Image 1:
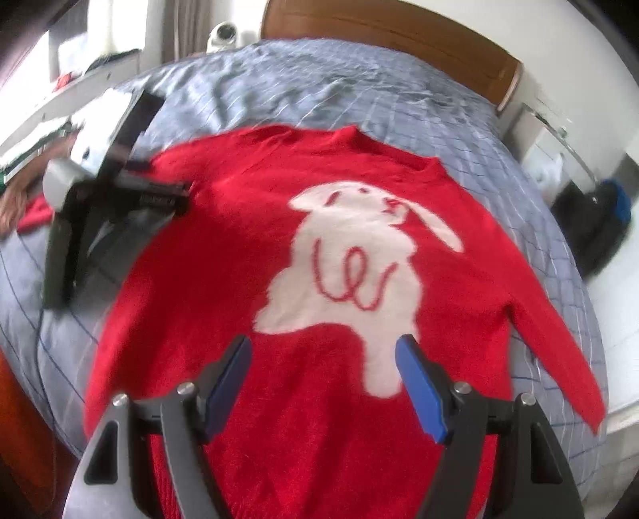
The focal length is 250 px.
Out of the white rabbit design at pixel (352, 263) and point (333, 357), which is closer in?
point (333, 357)
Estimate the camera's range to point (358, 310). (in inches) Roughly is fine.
7
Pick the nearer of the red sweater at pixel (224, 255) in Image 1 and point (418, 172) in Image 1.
red sweater at pixel (224, 255) in Image 1
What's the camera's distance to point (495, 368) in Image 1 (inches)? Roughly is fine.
7
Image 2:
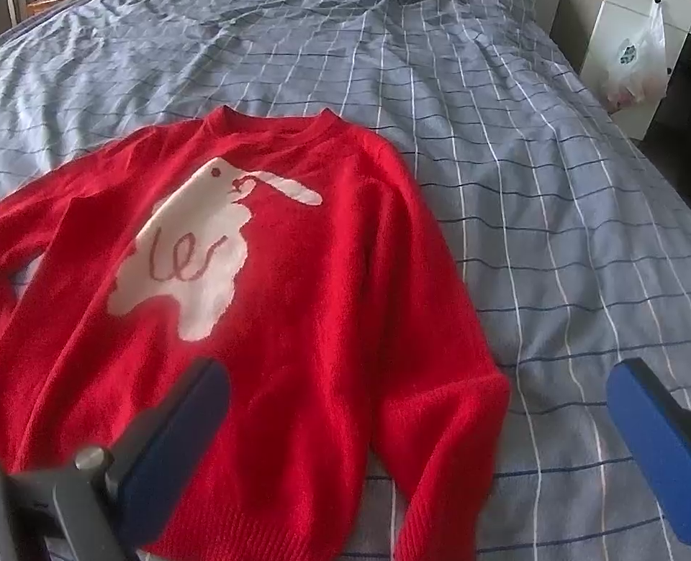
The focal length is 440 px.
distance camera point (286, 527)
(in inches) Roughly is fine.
9
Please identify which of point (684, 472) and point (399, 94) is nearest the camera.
point (684, 472)
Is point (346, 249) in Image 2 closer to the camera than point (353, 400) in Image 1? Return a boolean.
false
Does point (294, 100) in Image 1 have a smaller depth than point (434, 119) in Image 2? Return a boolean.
true
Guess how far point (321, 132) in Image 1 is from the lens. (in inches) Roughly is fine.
13
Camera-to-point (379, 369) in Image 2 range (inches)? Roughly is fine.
12
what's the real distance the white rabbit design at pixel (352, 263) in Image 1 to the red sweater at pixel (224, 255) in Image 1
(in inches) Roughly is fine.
4
